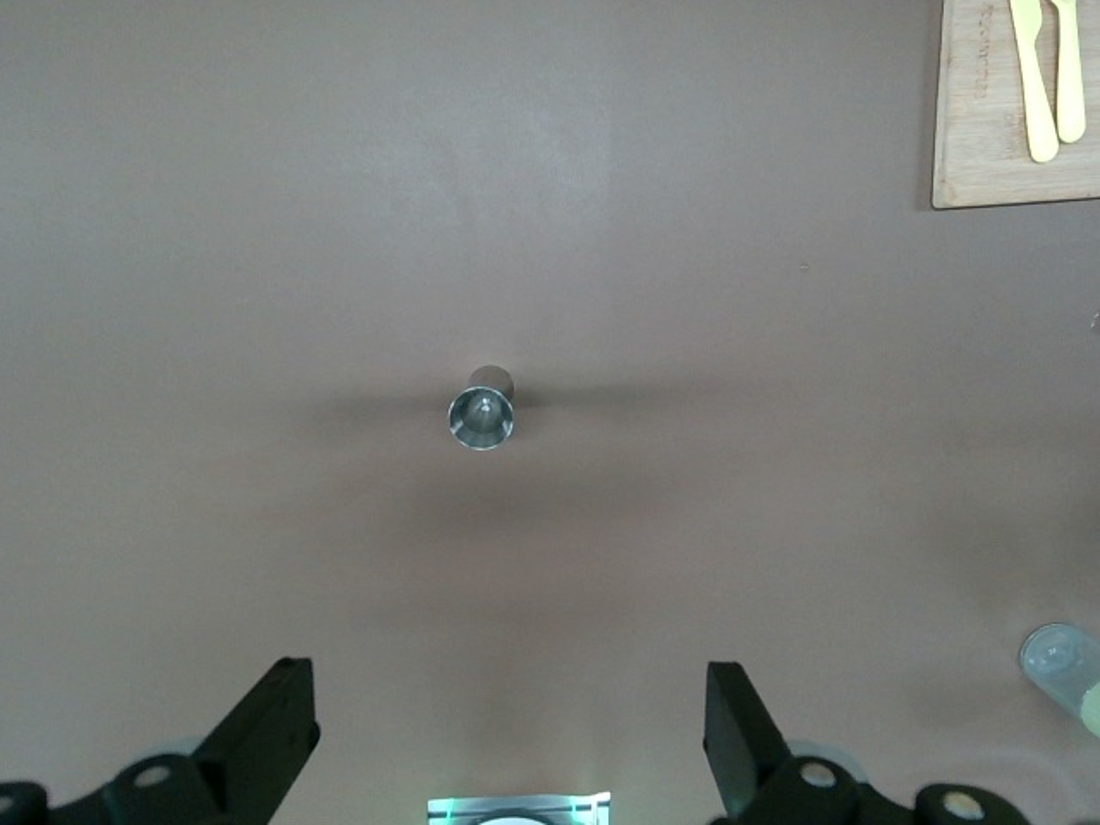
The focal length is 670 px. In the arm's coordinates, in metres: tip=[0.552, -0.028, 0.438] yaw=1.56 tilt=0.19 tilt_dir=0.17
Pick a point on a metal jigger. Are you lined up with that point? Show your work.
Metal jigger: at (483, 416)
Spot straight below the gripper: (525, 351)
Offset right in the image ≈ -0.033 m
Offset up in the image ≈ -0.033 m
Image right, in the arm's axes = (cos(yaw), sin(yaw)) = (cos(1.56), sin(1.56)) = (0.011, 1.000)
Image up, in the arm's axes = (-sin(yaw), cos(yaw)) = (-1.000, 0.011)
Move = offset right × image right + offset up × image up = -0.033 × (0.011, 1.000) + (-0.033) × (-1.000, 0.011) = (0.033, -0.033) m
Target = tip + move = (0.552, -0.028) + (0.033, -0.033) = (0.585, -0.061) m
Distance to move = √(0.033² + (-0.033)²) = 0.047 m
Lined up (within 0.02 m)? 0.047 ≥ 0.02, so no
